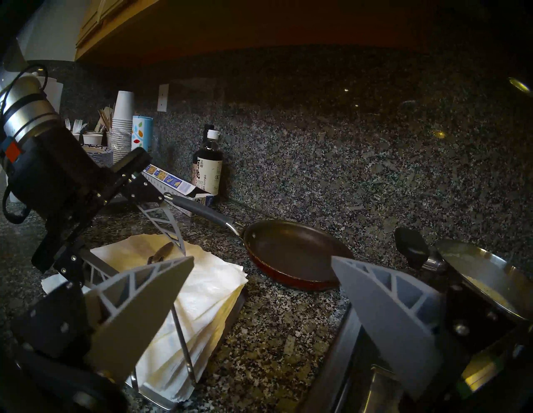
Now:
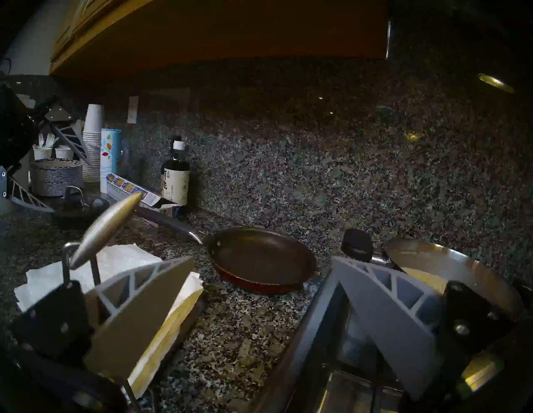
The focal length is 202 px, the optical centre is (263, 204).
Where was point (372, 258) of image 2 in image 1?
[428, 259]
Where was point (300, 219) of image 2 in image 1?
[336, 215]
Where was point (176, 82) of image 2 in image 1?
[208, 70]
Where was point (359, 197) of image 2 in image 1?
[400, 195]
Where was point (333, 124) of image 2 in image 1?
[377, 117]
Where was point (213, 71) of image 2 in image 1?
[248, 59]
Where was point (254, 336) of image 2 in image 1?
[297, 333]
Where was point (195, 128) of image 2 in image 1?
[228, 117]
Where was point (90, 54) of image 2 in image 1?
[120, 39]
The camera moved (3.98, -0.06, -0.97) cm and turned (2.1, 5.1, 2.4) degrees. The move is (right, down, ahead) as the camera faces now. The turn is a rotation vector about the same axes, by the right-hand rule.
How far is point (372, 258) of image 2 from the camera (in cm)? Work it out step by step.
In image 1: (428, 259)
Lens distortion: too large to triangulate
Depth by eye: about 21.4 cm
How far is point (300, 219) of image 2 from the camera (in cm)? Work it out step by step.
In image 1: (336, 215)
Lens distortion: small
Without the rotation = (336, 215) rotated by (-2.1, -5.1, -2.4) degrees = (317, 219)
Shift in x = 317 - 300 = 17 px
Pixels from centre = 317 - 263 = 54 px
Depth = (focal length * move right - pixels from centre * move ahead) / shift = (202 * 3.98 - 54 * (-0.97)) / 17 = (803.96 - (-52.38)) / 17 = 856.34 / 17 = 50.4 cm
